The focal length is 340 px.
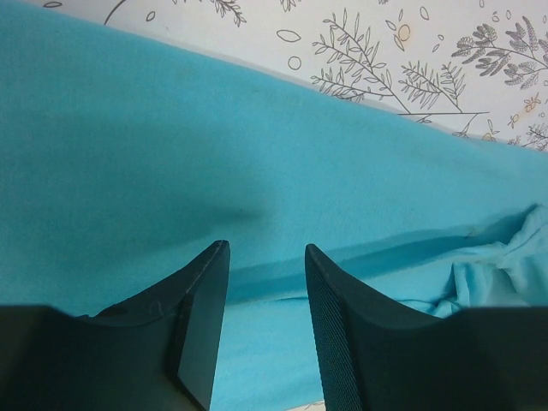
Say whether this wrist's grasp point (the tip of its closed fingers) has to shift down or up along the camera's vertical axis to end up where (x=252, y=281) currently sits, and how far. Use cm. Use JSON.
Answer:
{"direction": "down", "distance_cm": 2.2}

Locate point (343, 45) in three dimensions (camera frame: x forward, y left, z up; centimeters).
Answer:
(15.4, -3.5, 7.5)

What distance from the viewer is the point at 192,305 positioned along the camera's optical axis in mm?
79

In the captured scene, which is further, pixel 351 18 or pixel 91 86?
pixel 351 18

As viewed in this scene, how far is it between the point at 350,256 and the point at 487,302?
0.544ft

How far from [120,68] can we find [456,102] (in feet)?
0.602

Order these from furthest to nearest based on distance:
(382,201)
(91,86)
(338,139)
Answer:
(382,201) > (338,139) > (91,86)

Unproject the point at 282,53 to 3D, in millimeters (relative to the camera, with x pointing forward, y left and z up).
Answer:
(143, -6, 67)

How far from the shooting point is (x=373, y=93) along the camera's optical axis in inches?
6.75

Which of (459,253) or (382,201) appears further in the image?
(459,253)

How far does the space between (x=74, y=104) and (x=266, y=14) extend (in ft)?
0.268

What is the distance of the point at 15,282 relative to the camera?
0.136 m

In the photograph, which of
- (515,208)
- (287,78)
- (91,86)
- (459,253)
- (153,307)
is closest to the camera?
(153,307)

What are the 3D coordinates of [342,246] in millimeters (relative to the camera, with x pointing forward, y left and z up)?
(205, -46, -23)

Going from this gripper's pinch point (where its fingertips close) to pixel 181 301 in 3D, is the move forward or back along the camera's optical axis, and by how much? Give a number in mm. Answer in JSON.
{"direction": "back", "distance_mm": 69}

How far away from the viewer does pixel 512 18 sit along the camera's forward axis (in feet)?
0.621

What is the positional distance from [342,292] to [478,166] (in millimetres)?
195

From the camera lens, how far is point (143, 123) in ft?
0.432

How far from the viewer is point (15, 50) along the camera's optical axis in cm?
10.6

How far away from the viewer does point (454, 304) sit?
0.916 ft

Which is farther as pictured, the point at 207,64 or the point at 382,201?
the point at 382,201

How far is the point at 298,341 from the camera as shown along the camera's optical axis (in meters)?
0.227

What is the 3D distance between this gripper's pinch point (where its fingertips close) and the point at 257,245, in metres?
0.030

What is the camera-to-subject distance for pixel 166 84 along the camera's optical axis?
0.129 m

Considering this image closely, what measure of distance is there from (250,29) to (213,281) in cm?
9.9

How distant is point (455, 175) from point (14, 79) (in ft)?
0.778

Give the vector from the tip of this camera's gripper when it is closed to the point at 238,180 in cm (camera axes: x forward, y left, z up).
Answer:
(1.0, 1.2, 3.1)
